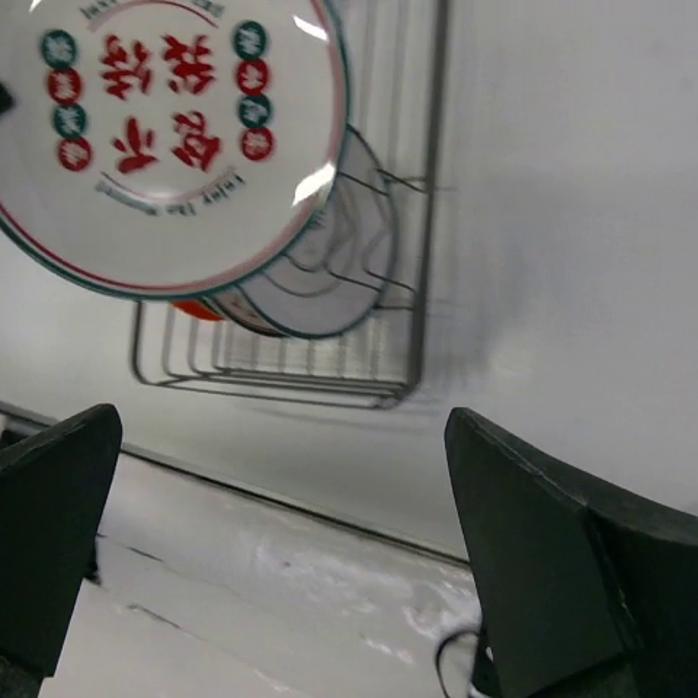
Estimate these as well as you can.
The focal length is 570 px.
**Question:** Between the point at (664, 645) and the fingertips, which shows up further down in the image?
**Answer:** the point at (664, 645)

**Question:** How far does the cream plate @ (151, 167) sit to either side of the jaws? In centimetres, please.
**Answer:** 7 centimetres left

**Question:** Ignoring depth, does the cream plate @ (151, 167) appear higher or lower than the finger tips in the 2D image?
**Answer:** higher

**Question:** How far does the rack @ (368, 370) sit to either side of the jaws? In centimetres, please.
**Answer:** 6 centimetres right

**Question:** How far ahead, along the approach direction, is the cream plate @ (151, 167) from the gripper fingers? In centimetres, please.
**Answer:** 16 centimetres

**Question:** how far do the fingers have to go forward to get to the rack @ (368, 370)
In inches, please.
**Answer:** 9 inches

